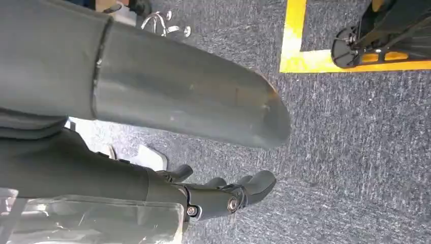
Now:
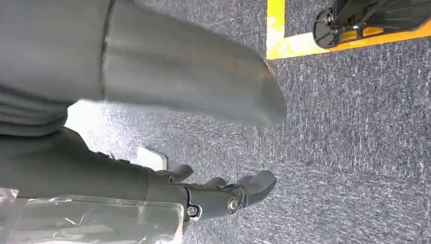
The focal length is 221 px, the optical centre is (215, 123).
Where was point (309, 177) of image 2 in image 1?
[312, 199]
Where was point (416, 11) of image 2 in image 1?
out of view
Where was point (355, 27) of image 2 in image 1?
[377, 50]
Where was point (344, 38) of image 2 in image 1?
[364, 60]
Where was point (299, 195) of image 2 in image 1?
[300, 216]
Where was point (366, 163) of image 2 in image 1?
[375, 192]
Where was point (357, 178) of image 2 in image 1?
[363, 207]
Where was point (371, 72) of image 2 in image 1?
[389, 99]
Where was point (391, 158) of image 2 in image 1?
[402, 191]
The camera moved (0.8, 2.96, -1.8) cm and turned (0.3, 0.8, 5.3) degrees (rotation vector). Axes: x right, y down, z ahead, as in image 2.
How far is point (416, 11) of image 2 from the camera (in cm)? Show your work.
Match in image 1: out of view, so can't triangulate
Depth ≈ 40.2 cm
